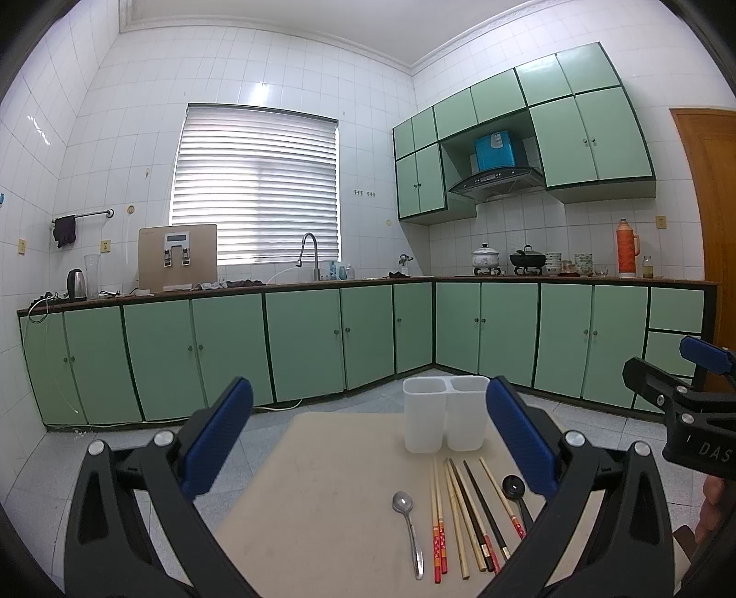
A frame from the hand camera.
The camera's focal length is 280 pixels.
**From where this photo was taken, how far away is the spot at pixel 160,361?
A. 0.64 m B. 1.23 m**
B

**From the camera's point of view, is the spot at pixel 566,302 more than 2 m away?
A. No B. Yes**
A

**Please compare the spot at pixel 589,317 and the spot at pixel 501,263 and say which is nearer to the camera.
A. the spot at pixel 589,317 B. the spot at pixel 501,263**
A

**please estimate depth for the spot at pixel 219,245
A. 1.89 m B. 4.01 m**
A

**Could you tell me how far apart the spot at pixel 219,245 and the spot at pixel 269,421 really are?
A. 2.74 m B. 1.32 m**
B

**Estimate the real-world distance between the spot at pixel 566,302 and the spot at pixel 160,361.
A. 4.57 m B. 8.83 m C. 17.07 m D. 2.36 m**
D

